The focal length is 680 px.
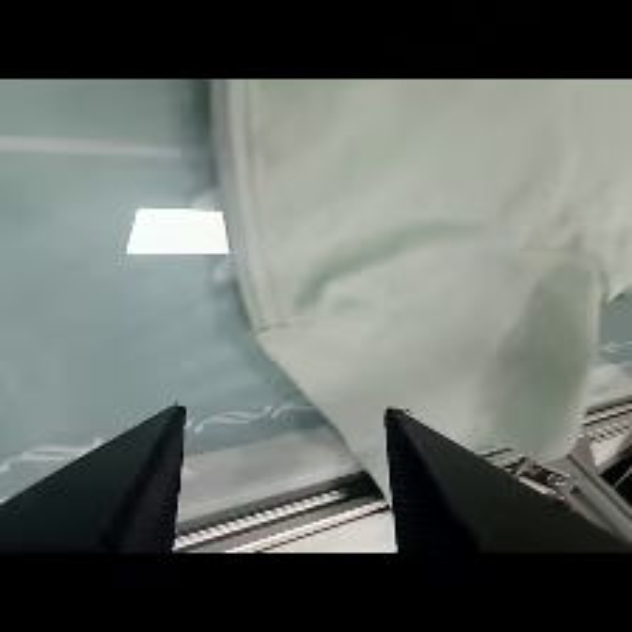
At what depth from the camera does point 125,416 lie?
26.6cm
